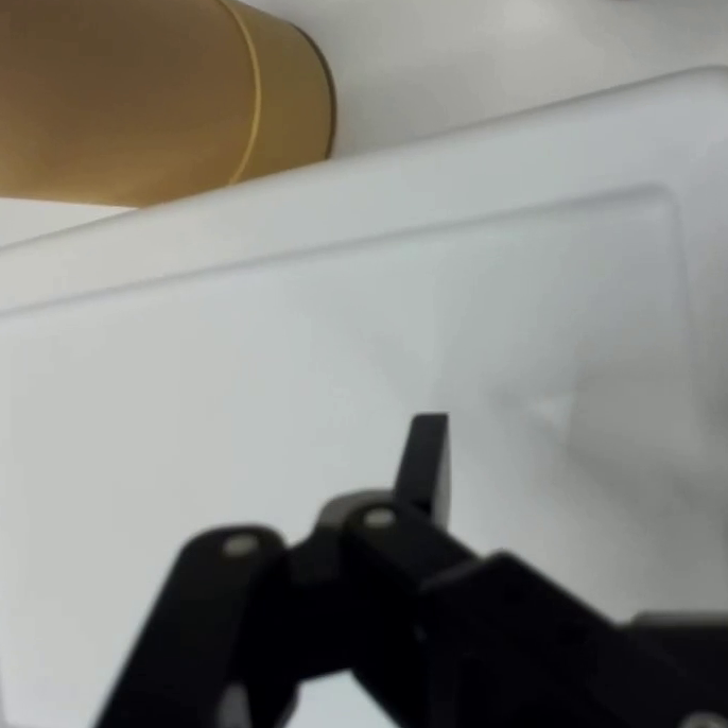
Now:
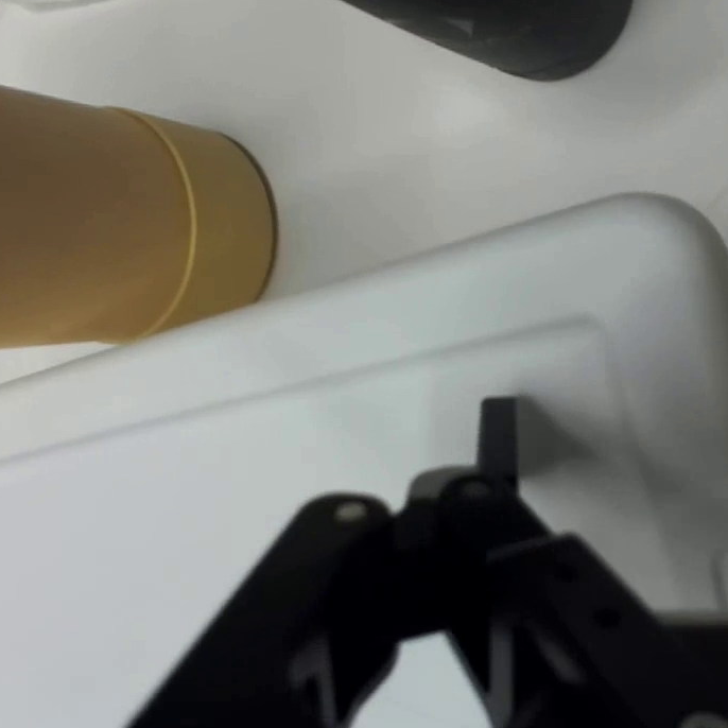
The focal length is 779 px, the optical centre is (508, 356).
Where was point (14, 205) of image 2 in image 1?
[94, 59]
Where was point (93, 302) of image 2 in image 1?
[158, 166]
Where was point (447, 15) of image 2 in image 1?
out of view
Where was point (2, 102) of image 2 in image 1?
out of view
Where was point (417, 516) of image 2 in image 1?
on the gripper
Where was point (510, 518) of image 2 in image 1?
on the gripper
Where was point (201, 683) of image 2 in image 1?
on the gripper
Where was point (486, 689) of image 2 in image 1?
on the gripper
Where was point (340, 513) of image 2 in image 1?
on the gripper
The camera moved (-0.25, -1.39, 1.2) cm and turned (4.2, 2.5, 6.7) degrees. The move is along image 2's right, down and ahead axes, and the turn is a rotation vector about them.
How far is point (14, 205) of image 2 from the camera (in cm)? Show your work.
In image 1: (94, 59)
Lens distortion: small
With the camera's turn undone = (94, 59) rotated by (-4.2, -2.5, -6.7) degrees = (31, 168)
Disparity in y = 168 − 205 = -37 px
Pixels from centre = 168 − 356 = -188 px
Depth = (focal length × move down − pixels from centre × move ahead) / disparity = (779 × (-1.39) − (-188) × 1.2) / (-37) = (-1082.81 − (-225.6)) / (-37) = -857.21 / (-37) = 23.2 cm
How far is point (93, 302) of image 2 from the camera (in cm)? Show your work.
In image 1: (158, 166)
Lens distortion: small
With the camera's turn undone = (158, 166) rotated by (-4.2, -2.5, -6.7) degrees = (105, 266)
Disparity in y = 266 − 302 = -36 px
Pixels from centre = 266 − 356 = -90 px
Depth = (focal length × move down − pixels from centre × move ahead) / disparity = (779 × (-1.39) − (-90) × 1.2) / (-36) = (-1082.81 − (-108)) / (-36) = -974.81 / (-36) = 27.1 cm
